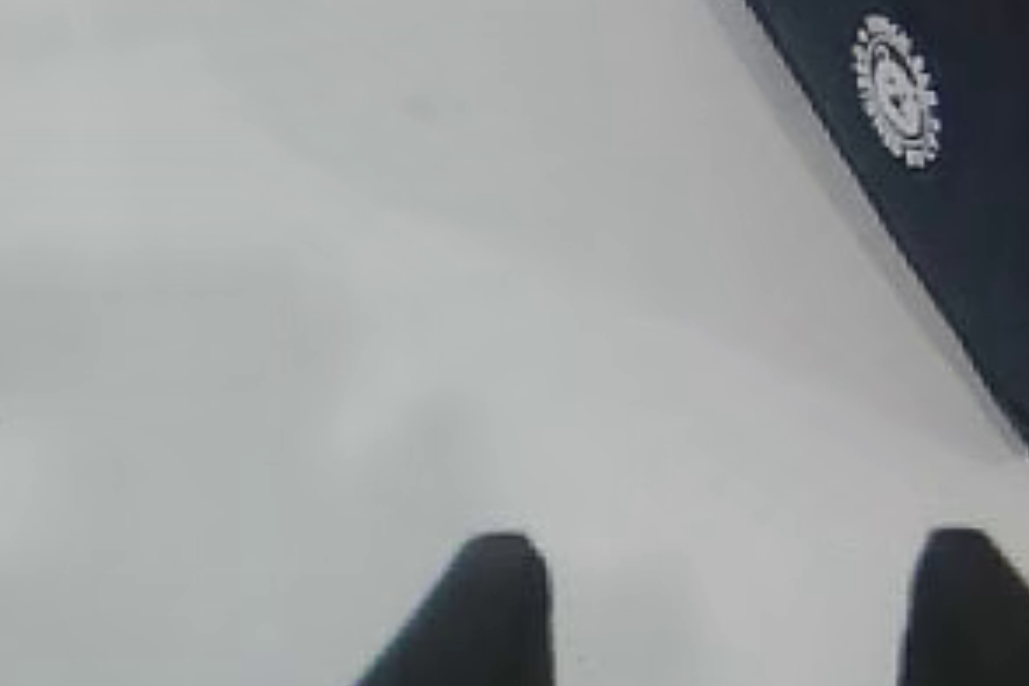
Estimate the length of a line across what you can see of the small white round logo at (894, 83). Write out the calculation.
Actual size ≈ 3.6 cm
Endpoints: (878, 16), (916, 169)
Apparent size = √((916 - 878)² + (169 - 16)²) = 158 px
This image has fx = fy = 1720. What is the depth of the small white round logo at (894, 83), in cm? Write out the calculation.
Depth = focal length · actual size / apparent size = 1720 · 3.6 / 158 = 39.2 cm
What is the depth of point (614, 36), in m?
0.48
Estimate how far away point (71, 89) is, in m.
0.48
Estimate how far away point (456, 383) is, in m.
0.41
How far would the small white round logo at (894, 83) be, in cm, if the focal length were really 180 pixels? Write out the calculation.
Depth = focal length · actual size / apparent size = 180 · 3.6 / 158 = 4.1 cm
